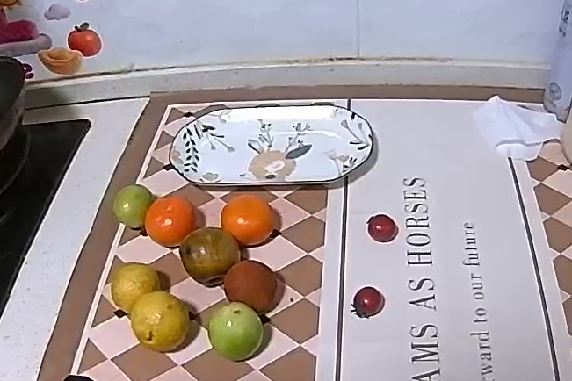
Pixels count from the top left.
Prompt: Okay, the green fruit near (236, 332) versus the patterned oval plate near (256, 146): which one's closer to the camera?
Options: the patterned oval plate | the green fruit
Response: the green fruit

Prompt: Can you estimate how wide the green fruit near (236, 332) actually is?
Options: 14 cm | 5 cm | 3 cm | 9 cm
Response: 5 cm

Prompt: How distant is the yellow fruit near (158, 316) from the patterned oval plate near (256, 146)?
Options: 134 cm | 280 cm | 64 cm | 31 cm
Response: 31 cm

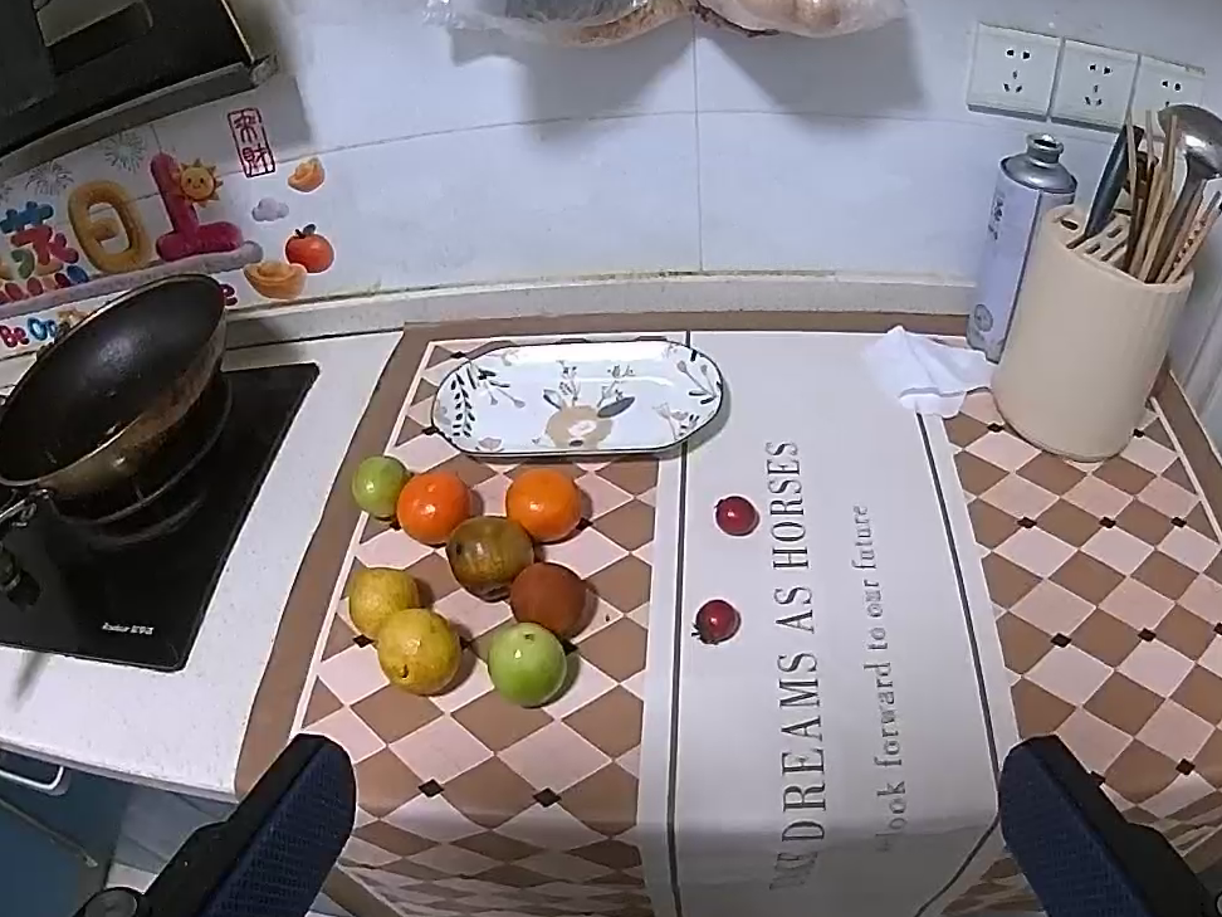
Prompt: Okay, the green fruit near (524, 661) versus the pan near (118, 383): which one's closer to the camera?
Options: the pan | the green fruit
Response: the green fruit

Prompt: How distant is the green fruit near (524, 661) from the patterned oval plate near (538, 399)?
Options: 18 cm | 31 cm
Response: 31 cm

